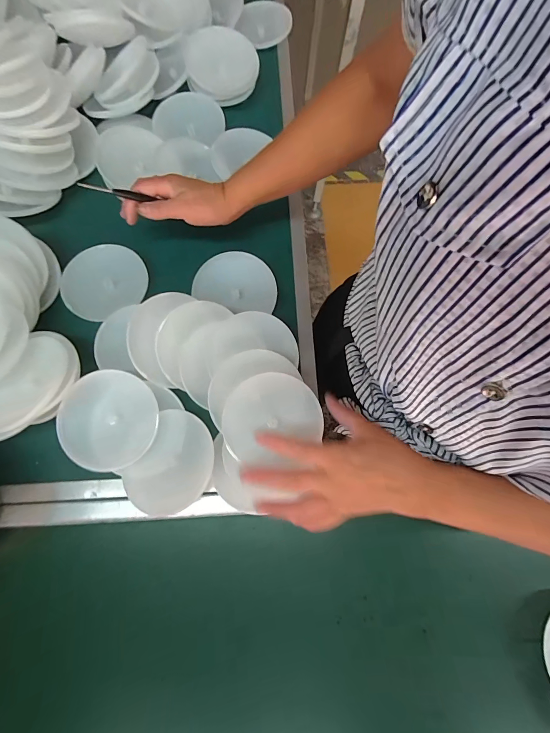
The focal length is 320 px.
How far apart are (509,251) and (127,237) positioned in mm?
457

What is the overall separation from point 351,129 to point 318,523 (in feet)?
1.232

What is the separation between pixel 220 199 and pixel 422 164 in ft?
0.867

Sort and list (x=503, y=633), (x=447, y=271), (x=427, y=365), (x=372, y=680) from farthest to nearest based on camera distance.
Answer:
(x=372, y=680)
(x=503, y=633)
(x=427, y=365)
(x=447, y=271)

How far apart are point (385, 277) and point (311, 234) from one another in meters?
1.330

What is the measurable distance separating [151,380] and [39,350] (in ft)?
0.428

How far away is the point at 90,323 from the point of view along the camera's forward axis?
0.419 metres

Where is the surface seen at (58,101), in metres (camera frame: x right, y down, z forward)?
(-0.307, -0.376, 0.453)

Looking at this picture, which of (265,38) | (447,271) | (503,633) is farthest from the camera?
(265,38)

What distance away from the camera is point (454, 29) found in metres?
0.139

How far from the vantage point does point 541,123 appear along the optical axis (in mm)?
121

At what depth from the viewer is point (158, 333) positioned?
14.80 inches

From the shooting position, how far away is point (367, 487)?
274 mm

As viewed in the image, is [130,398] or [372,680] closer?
[130,398]

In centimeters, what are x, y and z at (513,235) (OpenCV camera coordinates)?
(10.4, -5.7, 14.0)

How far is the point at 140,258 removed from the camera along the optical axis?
45.0 centimetres

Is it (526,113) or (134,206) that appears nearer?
(526,113)

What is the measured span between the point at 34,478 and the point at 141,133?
496 mm

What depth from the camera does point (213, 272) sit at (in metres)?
0.438

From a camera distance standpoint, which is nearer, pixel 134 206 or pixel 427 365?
pixel 427 365

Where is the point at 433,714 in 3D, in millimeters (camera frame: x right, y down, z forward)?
(301, 662, 607)

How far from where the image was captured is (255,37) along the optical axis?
59.3cm

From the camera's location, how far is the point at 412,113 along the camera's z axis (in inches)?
6.18
